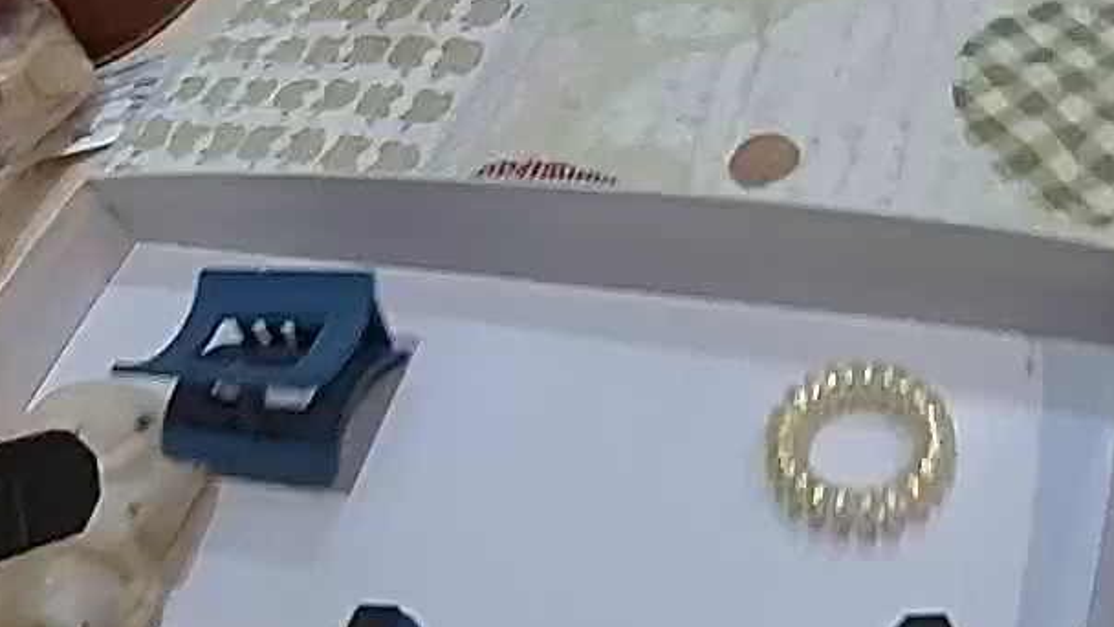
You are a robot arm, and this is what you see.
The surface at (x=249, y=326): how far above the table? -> Measured up from the table, the surface at (x=249, y=326) is at 2.5 cm.
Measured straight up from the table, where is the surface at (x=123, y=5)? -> Measured up from the table, the surface at (x=123, y=5) is at 1.7 cm.
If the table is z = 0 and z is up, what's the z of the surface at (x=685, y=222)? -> Relative to the table, the height of the surface at (x=685, y=222) is 2.5 cm.
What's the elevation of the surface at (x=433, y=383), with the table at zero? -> Relative to the table, the height of the surface at (x=433, y=383) is 0.0 cm.
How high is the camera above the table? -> The camera is 21.3 cm above the table.
